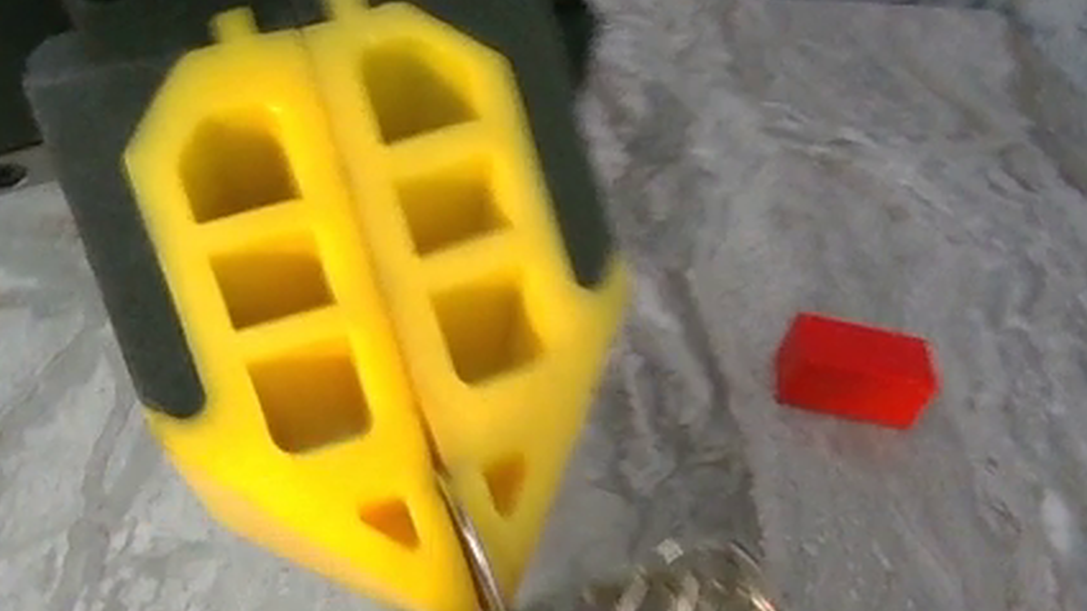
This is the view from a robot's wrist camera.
[request] How long do you think the red block at pixel x=847, y=369 is? Use centimetres.
[reply] 6.4 cm.
[request] Estimate the red block at pixel x=847, y=369's real width, not how big it looks in the image. Use centimetres.
[reply] 3.9 cm.
